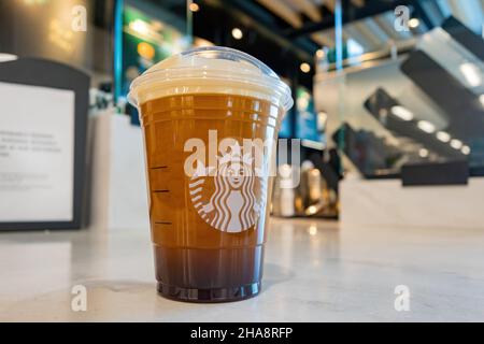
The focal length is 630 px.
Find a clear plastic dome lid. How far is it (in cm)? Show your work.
Position in the image: (210, 76)
Endpoints: (139, 76), (289, 89)
Size in pixels = sqrt((289 - 139)^2 + (89 - 76)^2) = 151 px
Physical size ≈ 9.5 cm
Depth = focal length * physical size / size in pixels = 630 * 9.5 / 151 = 39.6 cm
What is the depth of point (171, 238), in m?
0.397
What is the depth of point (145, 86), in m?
0.404
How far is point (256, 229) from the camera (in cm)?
40.5
